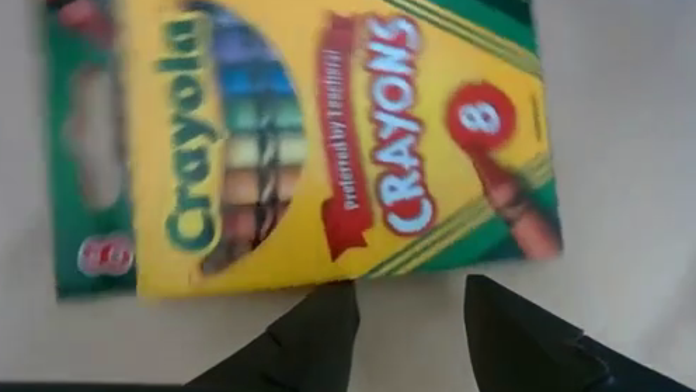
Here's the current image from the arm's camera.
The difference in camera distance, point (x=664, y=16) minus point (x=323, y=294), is 37 millimetres.
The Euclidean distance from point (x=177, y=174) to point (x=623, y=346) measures 119 millimetres.
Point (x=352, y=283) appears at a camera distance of 99 millimetres.
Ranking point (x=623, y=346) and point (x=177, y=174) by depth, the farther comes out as point (x=623, y=346).
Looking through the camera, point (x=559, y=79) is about 120 millimetres away.
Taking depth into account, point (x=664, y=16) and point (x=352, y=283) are 117 millimetres apart.
